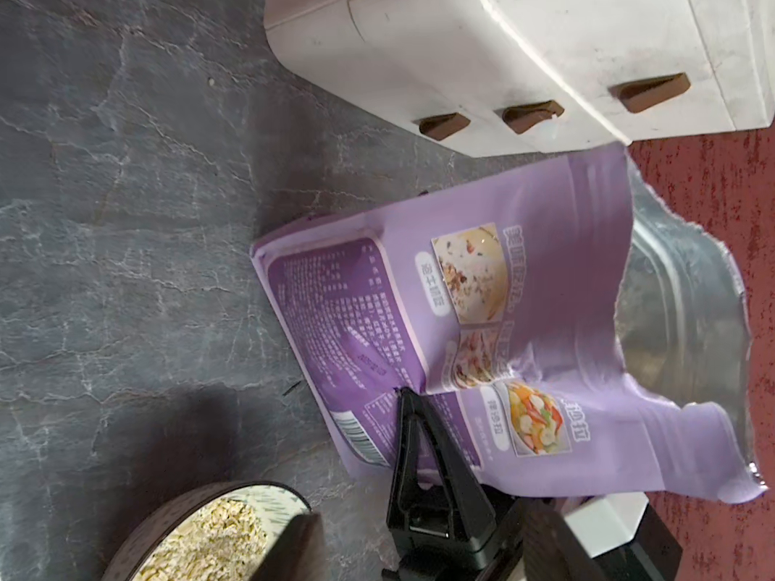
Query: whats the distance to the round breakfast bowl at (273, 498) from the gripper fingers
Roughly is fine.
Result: 195 millimeters
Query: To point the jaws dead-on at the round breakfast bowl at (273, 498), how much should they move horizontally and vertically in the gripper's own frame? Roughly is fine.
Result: 80 millimeters left / 135 millimeters down
